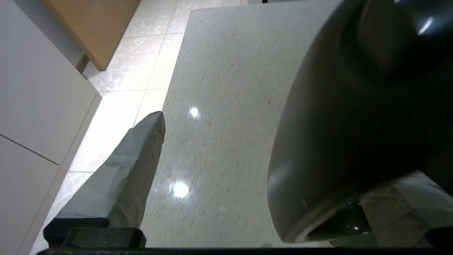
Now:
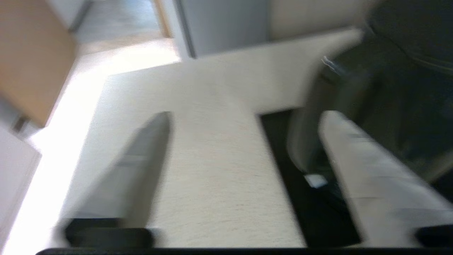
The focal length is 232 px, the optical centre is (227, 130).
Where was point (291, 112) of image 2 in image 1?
out of view
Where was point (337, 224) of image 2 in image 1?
out of view
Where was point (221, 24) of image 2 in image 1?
out of view
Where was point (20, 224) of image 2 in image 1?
[79, 160]
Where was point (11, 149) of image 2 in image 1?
[76, 88]
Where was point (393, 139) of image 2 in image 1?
out of view
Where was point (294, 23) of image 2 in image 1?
out of view
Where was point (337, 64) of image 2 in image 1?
moved
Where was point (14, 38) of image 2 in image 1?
out of view
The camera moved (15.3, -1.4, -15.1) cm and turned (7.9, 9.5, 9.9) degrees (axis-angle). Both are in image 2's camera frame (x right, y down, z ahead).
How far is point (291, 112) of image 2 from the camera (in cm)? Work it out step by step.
Match in image 1: out of view, so can't triangulate
Estimated depth ~ 45.2 cm
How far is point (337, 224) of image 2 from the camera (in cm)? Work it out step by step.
Match in image 1: out of view, so can't triangulate
Estimated depth ~ 31.3 cm
